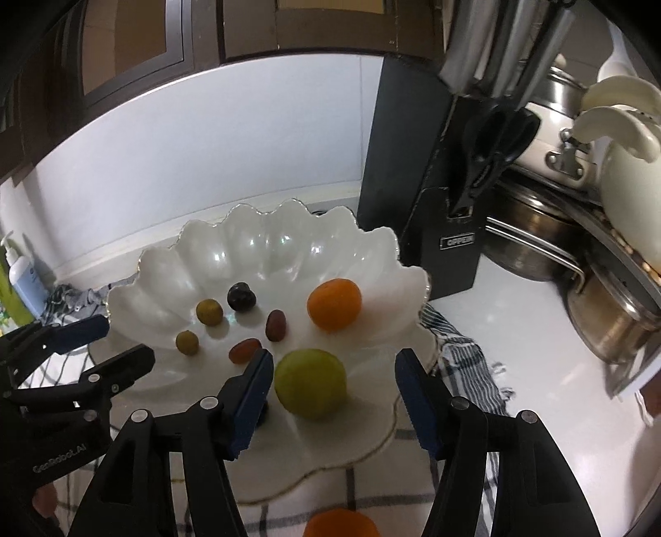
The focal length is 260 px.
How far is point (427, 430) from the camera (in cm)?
7.1
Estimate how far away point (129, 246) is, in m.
0.286
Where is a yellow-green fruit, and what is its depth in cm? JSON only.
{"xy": [310, 377], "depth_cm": 14.2}
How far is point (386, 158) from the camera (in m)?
0.214
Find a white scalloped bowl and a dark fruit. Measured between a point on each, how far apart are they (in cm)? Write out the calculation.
White scalloped bowl: pixel (285, 250), depth ≈ 27.7 cm
Dark fruit: pixel (242, 299), depth ≈ 22.9 cm
Gap in the image plane ≈ 6.1 cm
Depth gap = 27.7 - 22.9 = 4.8 cm
Distance = √(gap in the image plane² + depth gap²) = √(6.1² + 4.8²) = 7.8 cm
